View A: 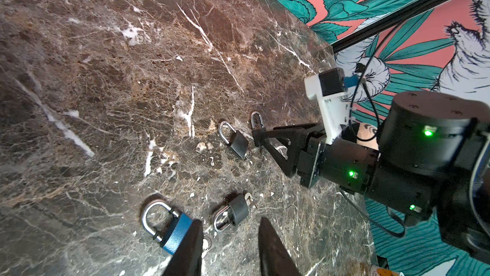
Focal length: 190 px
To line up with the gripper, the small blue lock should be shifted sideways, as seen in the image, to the right.
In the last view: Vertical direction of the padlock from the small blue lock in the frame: up
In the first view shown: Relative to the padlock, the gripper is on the left.
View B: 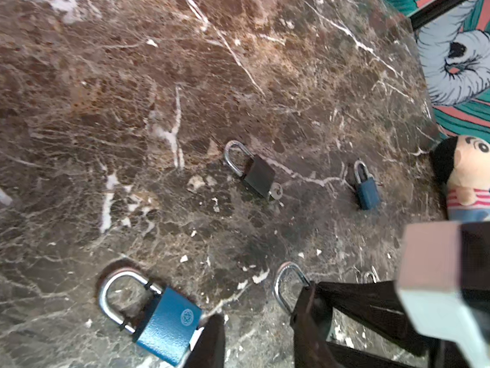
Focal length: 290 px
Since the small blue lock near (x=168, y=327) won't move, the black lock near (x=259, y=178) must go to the left in the image to meet it.
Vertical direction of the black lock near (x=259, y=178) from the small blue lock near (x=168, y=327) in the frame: up
